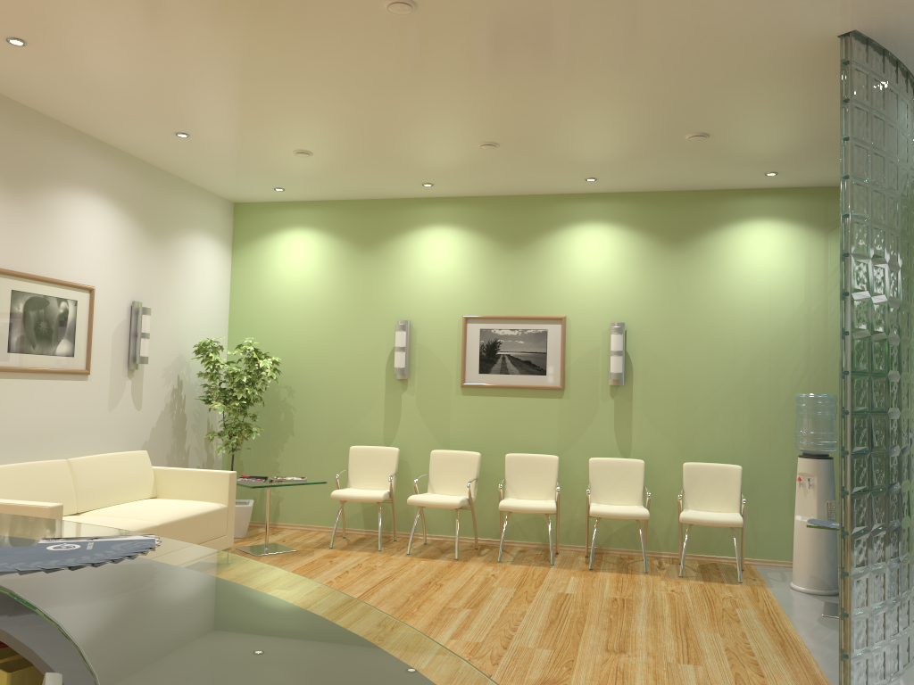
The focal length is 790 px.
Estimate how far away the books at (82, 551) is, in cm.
148.1
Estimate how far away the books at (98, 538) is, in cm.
151.7
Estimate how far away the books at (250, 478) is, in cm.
687.8
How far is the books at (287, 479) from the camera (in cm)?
698.6
